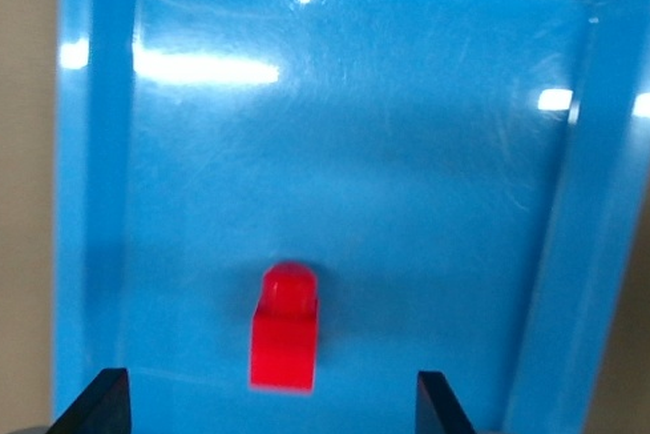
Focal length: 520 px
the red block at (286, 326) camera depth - 238 millimeters
